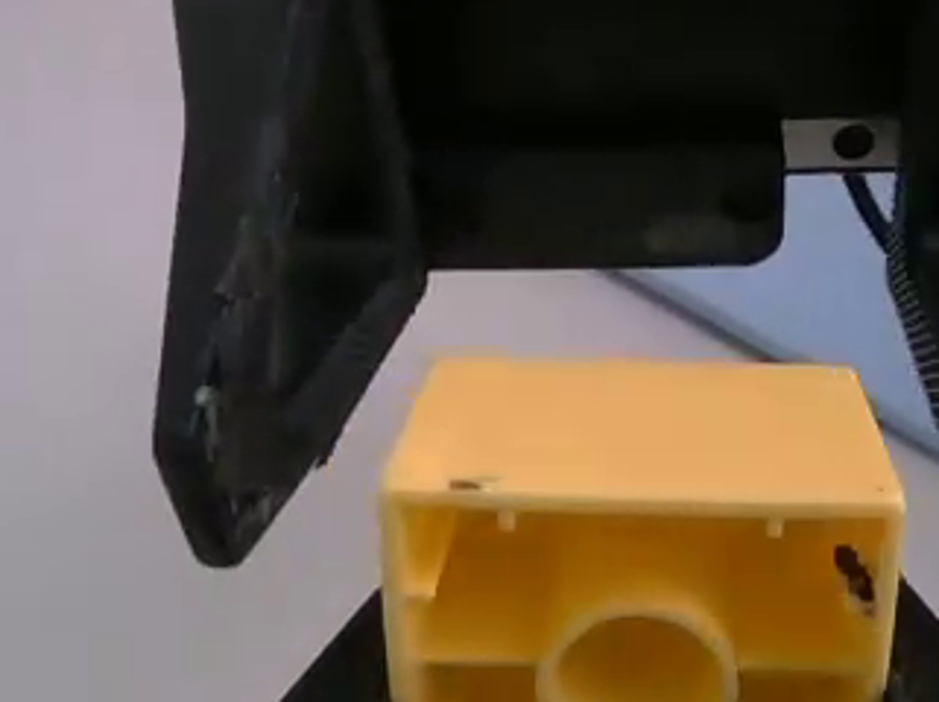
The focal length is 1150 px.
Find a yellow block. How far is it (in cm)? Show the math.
Position in the image: (645, 475)
Opposite edges: (387, 634), (893, 634)
Span in the image = 893 - 387 = 506 px
True span: about 3.2 cm
Distance = focal length * true span / span in the image = 1150 * 3.2 / 506 = 7.3 cm
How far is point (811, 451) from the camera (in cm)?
7.0
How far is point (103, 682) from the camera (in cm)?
30.1
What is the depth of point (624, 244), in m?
0.159
